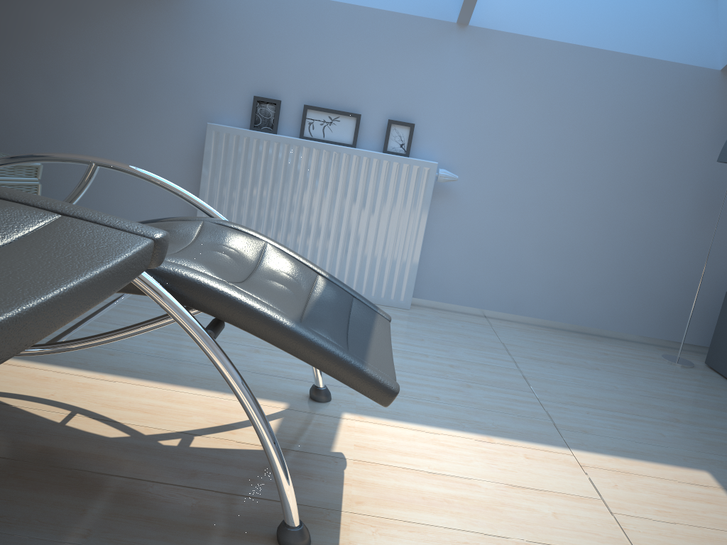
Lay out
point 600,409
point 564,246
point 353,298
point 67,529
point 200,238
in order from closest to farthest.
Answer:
point 67,529 < point 200,238 < point 353,298 < point 600,409 < point 564,246

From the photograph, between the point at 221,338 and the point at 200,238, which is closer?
the point at 200,238

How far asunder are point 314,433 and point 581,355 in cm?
175

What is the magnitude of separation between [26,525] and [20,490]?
128mm

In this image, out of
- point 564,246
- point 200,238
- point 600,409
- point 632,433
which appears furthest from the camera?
point 564,246

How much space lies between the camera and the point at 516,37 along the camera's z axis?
10.6 ft

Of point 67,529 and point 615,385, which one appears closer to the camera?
point 67,529

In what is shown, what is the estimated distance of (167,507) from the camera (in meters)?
1.40

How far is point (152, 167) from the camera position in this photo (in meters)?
3.38

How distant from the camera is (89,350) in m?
2.17

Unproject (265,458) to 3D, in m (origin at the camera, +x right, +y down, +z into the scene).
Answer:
(-0.26, 0.50, 1.67)

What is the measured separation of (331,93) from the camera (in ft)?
10.8

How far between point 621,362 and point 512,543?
73.9 inches

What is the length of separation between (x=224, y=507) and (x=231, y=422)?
42 cm

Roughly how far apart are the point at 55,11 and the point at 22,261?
122 inches

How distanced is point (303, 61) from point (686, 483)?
255 centimetres

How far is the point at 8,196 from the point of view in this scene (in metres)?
0.88

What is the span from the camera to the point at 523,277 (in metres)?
3.49

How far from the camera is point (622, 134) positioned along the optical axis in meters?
3.32

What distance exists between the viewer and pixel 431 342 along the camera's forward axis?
2.91m

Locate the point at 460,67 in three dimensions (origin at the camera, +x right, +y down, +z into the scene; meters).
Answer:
(0.50, -1.06, 3.26)

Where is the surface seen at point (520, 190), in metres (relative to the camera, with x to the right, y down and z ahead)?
(0.85, -0.44, 3.39)
